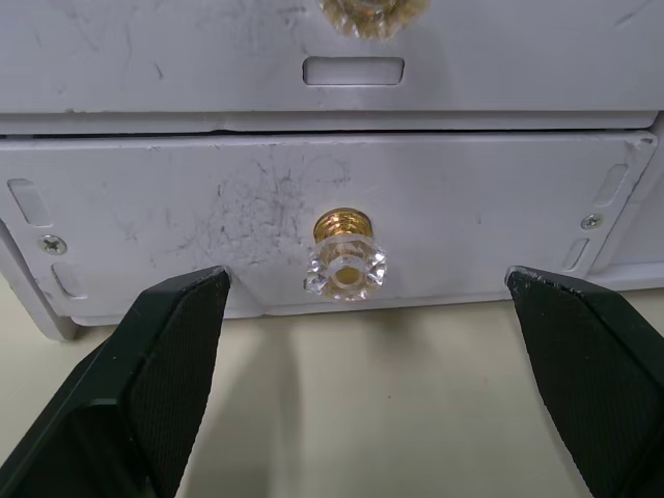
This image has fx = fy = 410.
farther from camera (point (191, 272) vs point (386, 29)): point (191, 272)
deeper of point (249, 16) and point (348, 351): point (348, 351)
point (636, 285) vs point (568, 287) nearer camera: point (568, 287)
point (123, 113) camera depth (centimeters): 8
